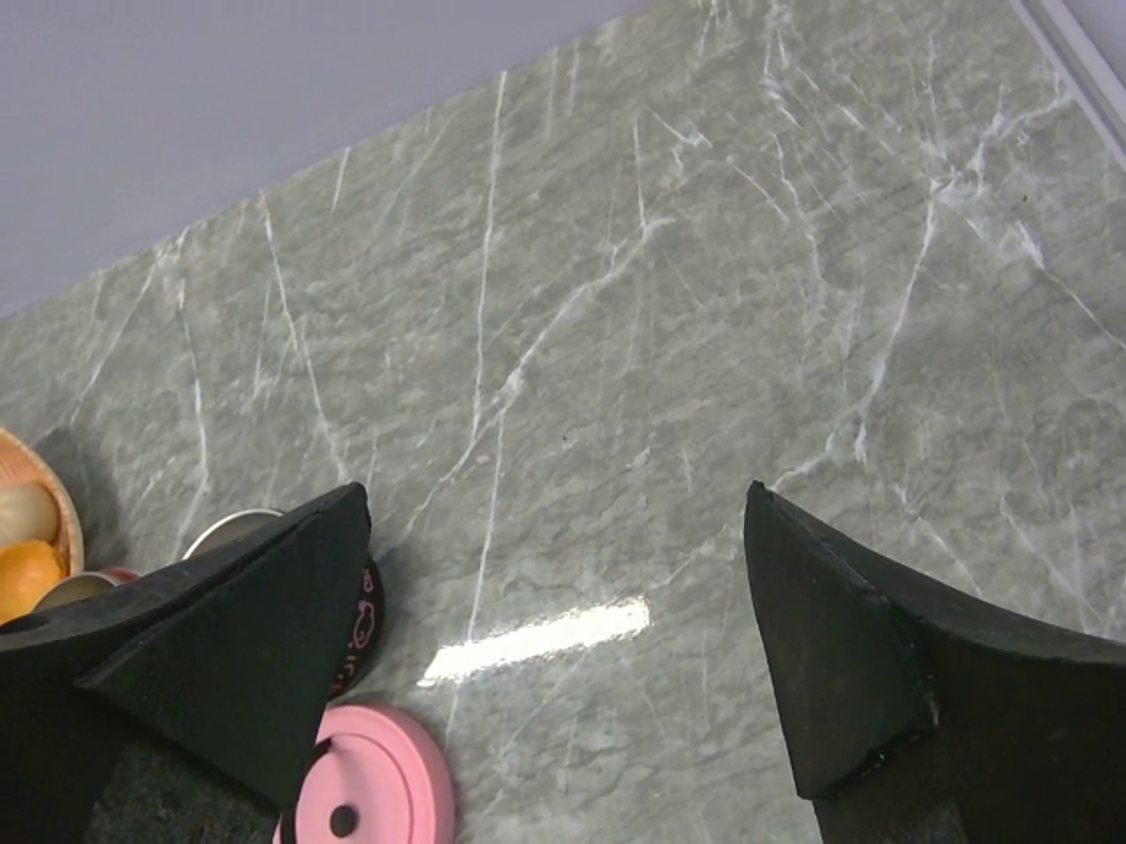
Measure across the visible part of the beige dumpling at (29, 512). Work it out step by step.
Actual size ~ 4.4 cm
Edges: (29, 482), (29, 538)
Apparent size = 538 - 482 = 56 px
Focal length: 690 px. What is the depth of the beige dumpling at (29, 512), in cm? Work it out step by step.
Depth = focal length * actual size / apparent size = 690 * 4.4 / 56 = 54.2 cm
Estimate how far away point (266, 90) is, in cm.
53.4
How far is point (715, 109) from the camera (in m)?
0.47
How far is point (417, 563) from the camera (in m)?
0.44
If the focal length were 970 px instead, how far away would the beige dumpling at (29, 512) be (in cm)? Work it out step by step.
Depth = focal length * actual size / apparent size = 970 * 4.4 / 56 = 76.2 cm
